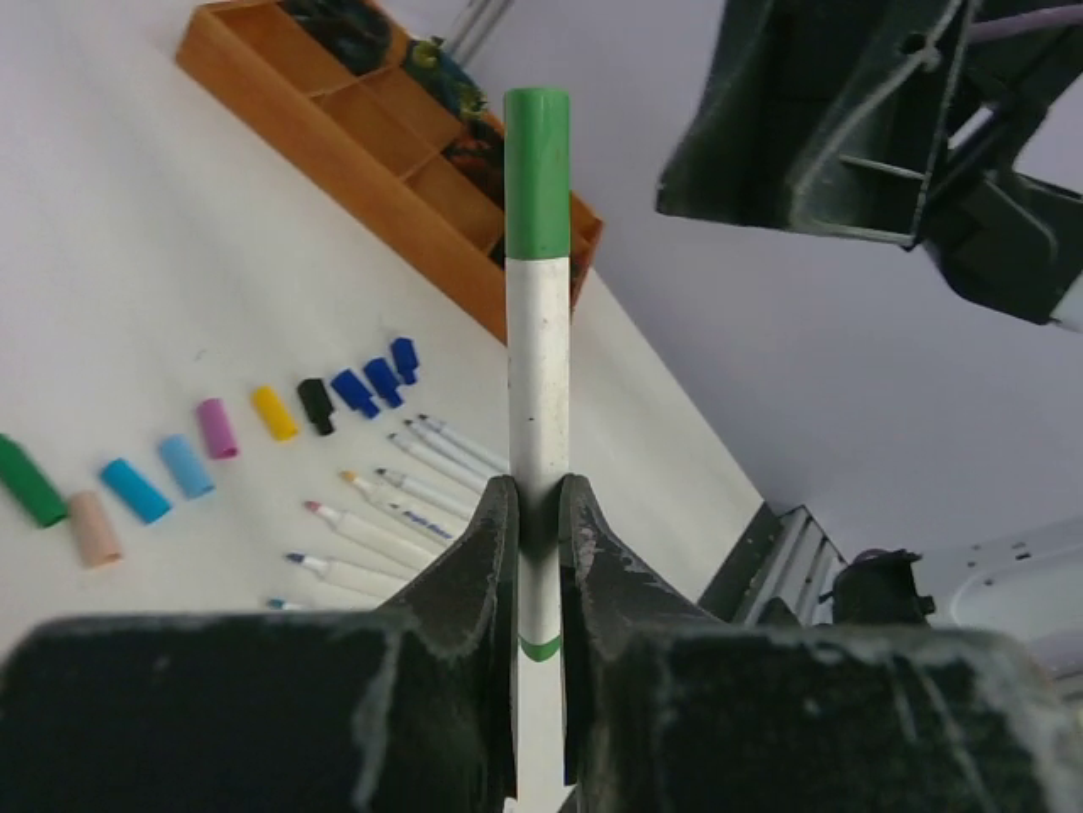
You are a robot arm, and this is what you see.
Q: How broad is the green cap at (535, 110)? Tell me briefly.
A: 1.2 centimeters
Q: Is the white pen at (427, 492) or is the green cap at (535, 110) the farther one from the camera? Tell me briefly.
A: The white pen is further.
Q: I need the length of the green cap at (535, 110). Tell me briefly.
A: It comes to about 2.9 centimeters.
